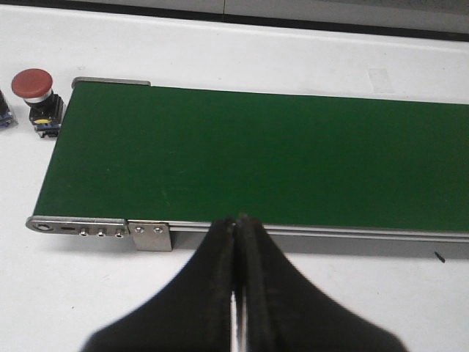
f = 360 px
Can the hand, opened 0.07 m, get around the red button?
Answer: yes
